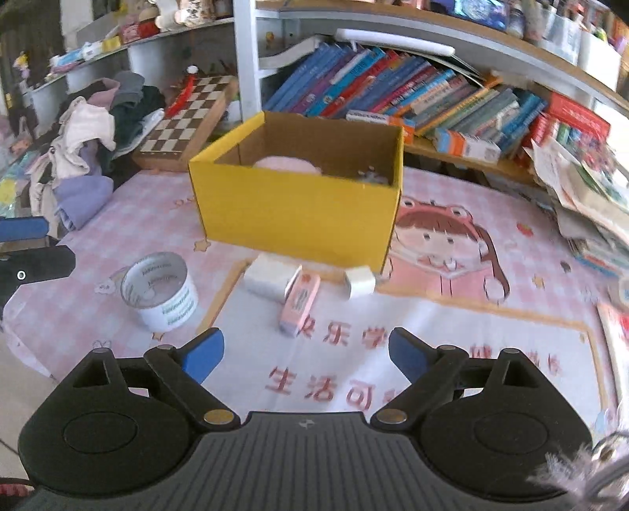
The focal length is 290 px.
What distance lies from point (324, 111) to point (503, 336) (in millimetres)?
578

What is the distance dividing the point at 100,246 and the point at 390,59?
651 mm

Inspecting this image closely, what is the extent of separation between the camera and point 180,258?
1.000 ft

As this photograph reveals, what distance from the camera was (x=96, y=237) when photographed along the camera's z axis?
0.401 metres

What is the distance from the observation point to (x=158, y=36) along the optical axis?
0.529m

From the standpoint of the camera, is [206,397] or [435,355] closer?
[206,397]

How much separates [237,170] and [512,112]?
0.601 metres

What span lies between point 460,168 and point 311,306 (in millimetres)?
504

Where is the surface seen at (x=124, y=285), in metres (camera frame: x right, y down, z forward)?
(-0.195, 0.025, 0.275)

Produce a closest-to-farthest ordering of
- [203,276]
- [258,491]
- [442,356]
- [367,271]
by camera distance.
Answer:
[258,491] < [442,356] < [367,271] < [203,276]

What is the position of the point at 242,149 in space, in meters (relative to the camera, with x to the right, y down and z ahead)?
(-0.093, -0.171, 0.418)

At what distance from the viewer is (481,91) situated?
451mm

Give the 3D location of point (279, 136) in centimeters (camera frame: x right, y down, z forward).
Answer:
(-4.2, -21.6, 47.3)

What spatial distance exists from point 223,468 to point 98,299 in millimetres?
374

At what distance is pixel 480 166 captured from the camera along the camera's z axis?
0.512 metres

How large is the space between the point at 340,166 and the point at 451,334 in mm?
326

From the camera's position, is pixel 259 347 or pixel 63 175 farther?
pixel 63 175

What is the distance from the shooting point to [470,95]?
0.473m

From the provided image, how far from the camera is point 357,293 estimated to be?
1.018 ft

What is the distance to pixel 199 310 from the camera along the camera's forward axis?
0.306 m

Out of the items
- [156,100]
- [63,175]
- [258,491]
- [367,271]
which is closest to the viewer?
[258,491]

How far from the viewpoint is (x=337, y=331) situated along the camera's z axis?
0.290 metres

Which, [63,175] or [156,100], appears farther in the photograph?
[156,100]
